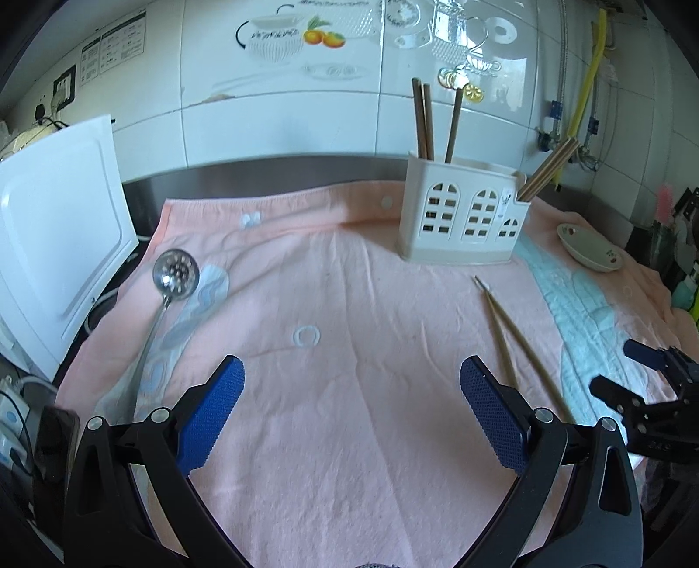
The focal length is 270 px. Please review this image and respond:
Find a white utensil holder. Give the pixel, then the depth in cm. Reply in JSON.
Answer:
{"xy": [462, 218], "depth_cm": 32.7}

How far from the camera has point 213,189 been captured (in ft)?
1.28

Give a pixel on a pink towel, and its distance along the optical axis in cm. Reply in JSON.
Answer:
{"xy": [341, 306], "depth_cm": 28.9}

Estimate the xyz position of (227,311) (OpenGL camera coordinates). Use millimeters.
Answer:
(-133, -31, -264)

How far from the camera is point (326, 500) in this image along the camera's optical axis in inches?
5.38

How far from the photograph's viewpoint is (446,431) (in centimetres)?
18.1

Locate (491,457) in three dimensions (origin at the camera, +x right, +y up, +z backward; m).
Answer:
(0.110, -0.138, -0.159)

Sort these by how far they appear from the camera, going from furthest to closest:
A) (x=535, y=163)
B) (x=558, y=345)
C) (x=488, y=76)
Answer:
(x=535, y=163), (x=488, y=76), (x=558, y=345)

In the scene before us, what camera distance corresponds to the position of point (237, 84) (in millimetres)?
308

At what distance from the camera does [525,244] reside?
447 mm

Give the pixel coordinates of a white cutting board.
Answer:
[57, 227]

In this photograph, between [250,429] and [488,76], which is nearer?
[250,429]

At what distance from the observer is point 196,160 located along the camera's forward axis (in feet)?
1.22

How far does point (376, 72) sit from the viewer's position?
332 millimetres

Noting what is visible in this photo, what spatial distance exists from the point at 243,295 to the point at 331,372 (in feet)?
0.45

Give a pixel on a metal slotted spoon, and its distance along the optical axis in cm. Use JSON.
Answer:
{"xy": [174, 272], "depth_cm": 27.4}

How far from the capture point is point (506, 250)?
372 millimetres

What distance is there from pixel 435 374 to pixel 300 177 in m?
0.35

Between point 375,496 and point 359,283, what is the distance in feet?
0.76

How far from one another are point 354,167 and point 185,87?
1.075 ft

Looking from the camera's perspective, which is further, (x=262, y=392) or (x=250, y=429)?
(x=262, y=392)
